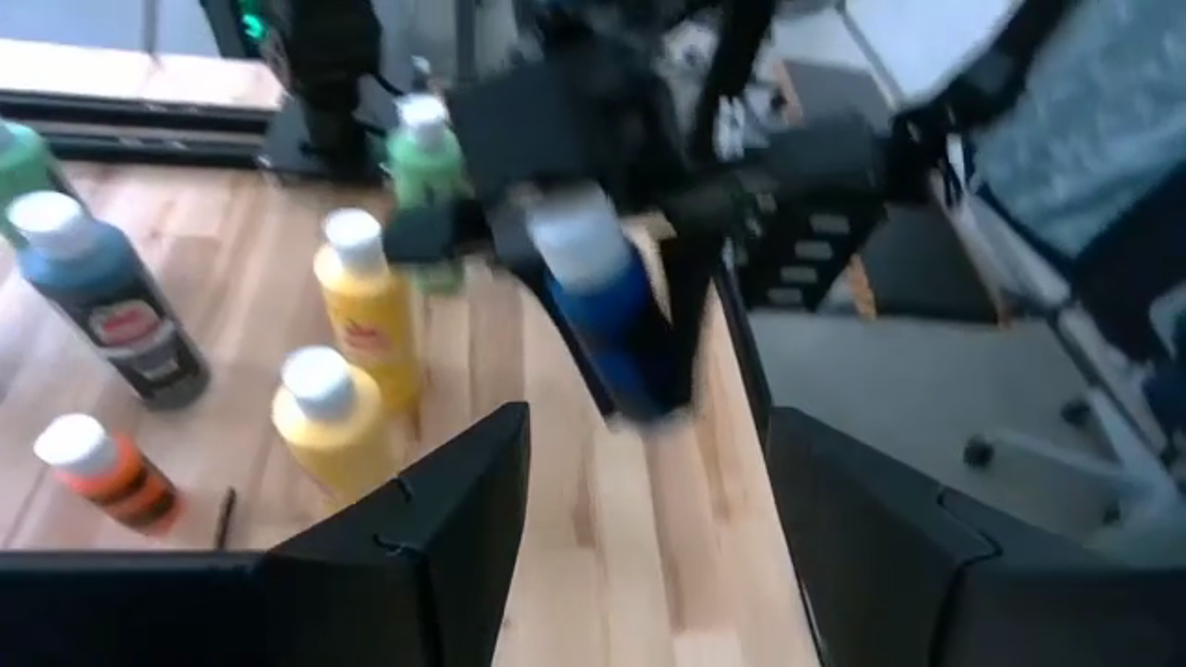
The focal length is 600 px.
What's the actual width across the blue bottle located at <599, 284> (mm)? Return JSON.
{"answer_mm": 29}
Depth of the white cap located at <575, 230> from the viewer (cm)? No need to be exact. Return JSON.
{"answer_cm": 18}
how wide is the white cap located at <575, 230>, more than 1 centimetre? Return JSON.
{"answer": true}
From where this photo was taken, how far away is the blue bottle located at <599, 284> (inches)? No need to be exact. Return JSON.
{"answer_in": 7}
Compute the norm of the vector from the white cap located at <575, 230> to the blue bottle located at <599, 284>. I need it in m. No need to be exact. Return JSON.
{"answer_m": 0.02}
